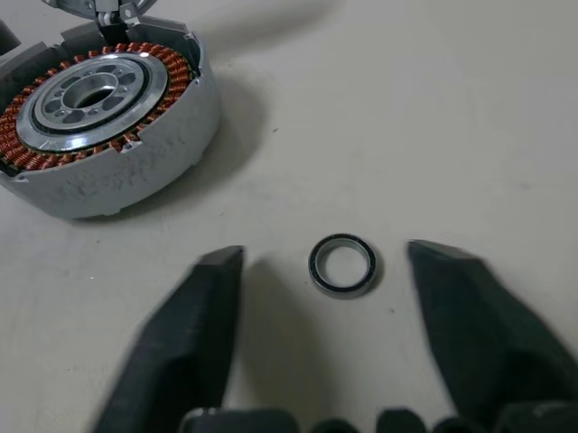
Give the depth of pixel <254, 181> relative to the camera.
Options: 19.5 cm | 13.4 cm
13.4 cm

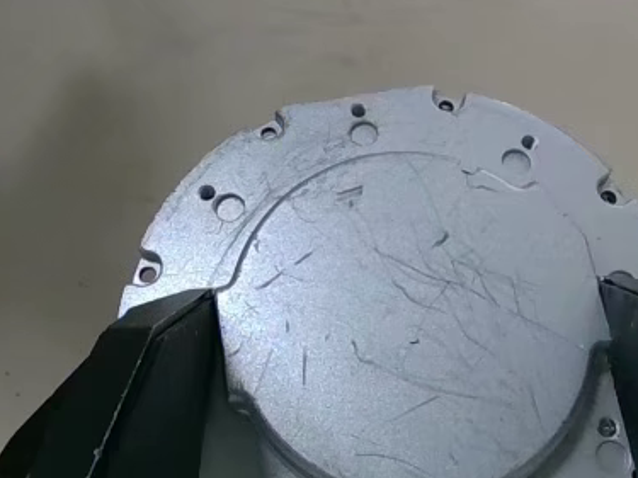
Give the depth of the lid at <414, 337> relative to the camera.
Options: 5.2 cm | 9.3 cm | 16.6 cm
9.3 cm

